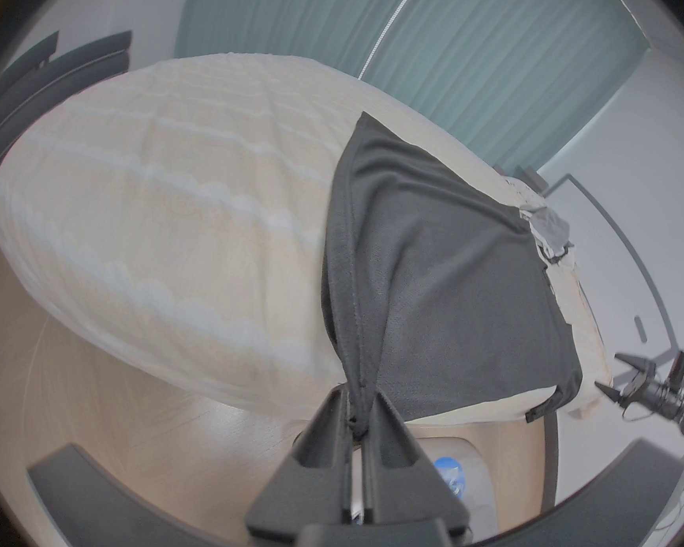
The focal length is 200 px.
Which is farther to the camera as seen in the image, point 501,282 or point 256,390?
point 501,282

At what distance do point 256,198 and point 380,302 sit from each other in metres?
0.113

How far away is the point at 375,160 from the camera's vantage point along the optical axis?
0.733 ft

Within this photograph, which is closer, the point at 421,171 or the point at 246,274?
the point at 246,274

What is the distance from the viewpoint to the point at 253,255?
0.116 metres

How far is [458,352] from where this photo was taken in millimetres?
144

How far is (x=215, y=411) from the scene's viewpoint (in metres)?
0.357

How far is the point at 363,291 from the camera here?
133 mm

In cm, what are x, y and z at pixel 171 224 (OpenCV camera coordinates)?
(-10.3, -3.0, 10.3)

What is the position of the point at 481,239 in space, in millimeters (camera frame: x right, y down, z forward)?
(199, -51, 256)

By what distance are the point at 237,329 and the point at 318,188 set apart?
0.130 meters

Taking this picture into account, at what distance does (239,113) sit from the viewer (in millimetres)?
195

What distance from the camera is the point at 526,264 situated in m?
0.324

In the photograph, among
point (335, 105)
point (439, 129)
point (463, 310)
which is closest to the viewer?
point (463, 310)

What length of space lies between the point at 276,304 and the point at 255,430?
1.612ft

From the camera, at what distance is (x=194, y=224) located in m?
0.109

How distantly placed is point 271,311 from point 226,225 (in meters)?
0.061

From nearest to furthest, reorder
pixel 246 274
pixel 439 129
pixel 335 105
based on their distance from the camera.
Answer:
pixel 246 274, pixel 335 105, pixel 439 129

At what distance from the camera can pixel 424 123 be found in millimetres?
782

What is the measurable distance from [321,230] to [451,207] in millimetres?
225

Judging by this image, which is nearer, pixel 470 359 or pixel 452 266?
pixel 470 359

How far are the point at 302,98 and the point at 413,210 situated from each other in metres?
0.302

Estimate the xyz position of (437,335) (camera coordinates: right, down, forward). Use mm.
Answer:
(73, 47, 144)
